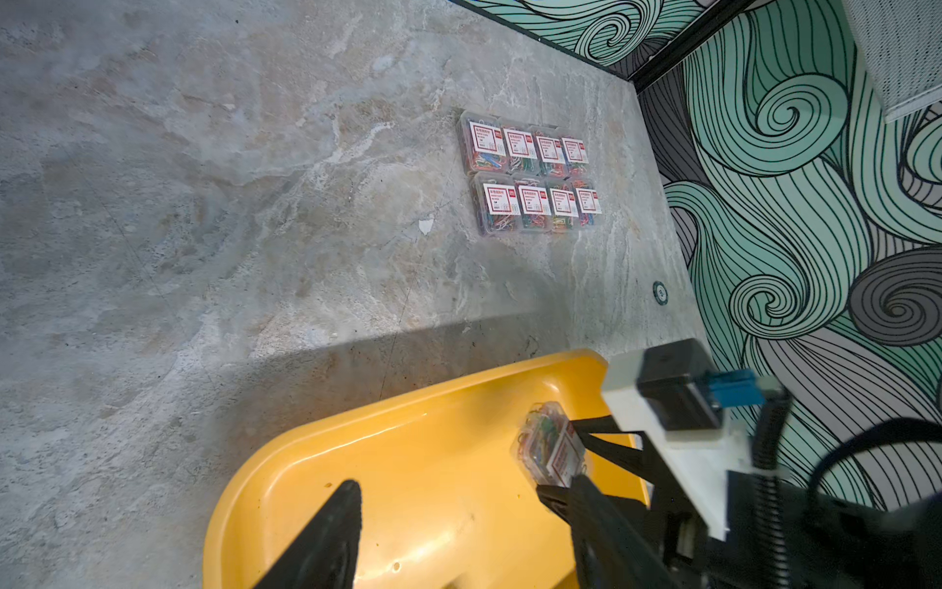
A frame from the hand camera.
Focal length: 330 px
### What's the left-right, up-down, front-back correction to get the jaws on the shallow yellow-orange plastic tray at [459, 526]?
0.2 inches to the left; 8.3 inches down; 4.5 inches forward

